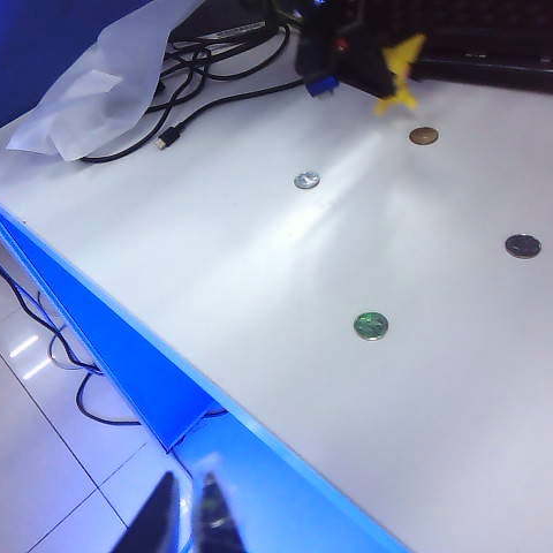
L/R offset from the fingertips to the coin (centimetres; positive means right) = 14.2
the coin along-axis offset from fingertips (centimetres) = 33.4
